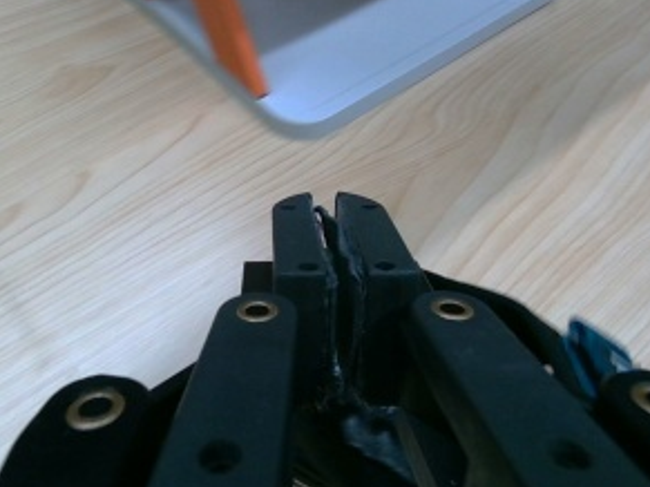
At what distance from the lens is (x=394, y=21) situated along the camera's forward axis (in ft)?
0.942

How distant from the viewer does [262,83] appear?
0.237 m

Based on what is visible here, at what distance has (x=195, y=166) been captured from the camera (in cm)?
22.6

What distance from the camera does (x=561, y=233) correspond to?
22.7 cm

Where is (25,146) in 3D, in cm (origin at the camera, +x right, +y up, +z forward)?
(-14.4, 4.7, 22.2)

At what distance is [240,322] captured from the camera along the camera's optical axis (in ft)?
0.246

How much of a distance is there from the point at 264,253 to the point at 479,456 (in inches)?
6.11

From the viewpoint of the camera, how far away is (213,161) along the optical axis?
228 mm

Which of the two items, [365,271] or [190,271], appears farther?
[190,271]

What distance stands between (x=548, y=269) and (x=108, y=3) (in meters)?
0.289

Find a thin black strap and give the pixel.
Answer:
[329, 226]

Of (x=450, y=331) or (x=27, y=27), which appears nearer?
(x=450, y=331)

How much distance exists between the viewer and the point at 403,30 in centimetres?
28.4

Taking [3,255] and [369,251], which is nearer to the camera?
[369,251]

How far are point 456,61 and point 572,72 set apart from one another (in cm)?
6.8

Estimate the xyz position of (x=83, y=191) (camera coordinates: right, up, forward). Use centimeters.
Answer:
(-11.0, 2.4, 21.1)

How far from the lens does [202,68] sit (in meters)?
0.263

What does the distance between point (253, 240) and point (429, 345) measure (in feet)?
0.474
